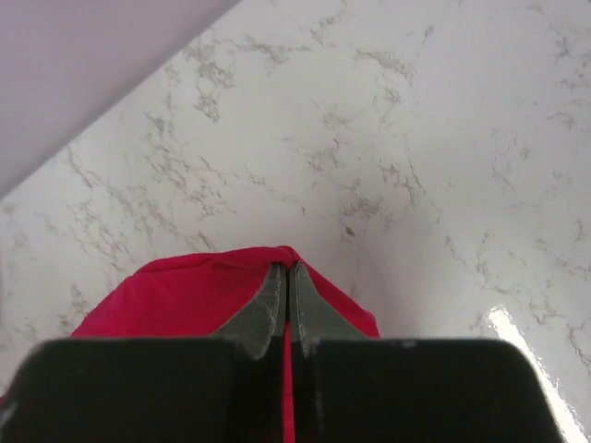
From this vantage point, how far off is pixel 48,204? About 56.4 centimetres.
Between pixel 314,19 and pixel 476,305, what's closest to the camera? Pixel 476,305.
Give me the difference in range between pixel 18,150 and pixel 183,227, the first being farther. About 10.2 centimetres.
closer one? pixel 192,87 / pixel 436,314 Pixel 436,314.
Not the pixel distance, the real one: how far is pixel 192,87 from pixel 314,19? About 17.9 centimetres.
